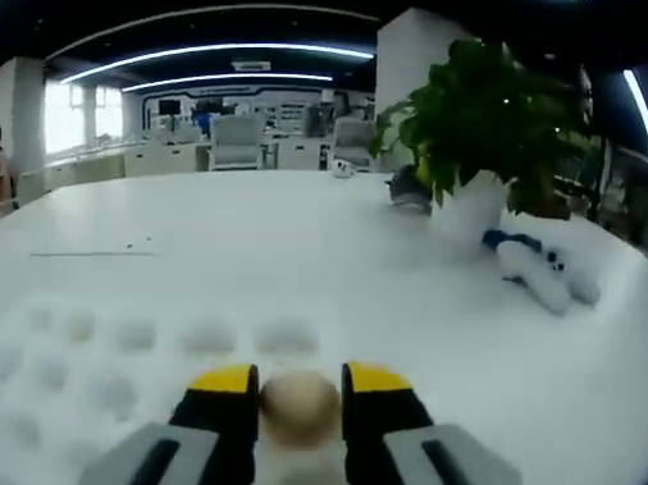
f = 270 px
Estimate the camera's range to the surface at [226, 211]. About 18.2 inches.
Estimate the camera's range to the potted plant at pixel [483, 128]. About 11.1 inches.
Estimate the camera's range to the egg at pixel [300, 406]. About 3.6 inches.
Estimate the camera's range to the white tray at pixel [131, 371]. About 5.4 inches.
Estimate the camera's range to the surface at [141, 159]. About 79.3 inches.
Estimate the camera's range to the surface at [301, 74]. About 212.8 inches.
